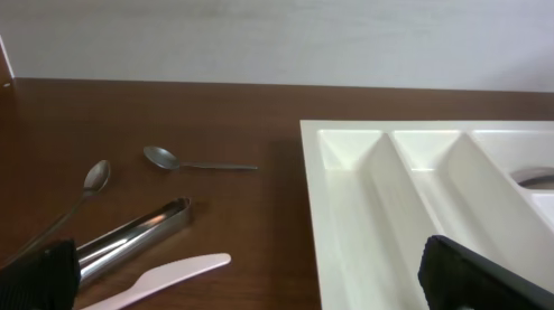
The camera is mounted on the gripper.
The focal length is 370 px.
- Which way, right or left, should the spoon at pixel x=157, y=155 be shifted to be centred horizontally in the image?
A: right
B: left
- A: right
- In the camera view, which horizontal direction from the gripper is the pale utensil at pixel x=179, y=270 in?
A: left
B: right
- A: left
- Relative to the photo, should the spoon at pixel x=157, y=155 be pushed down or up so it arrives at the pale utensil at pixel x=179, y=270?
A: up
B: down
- B: down
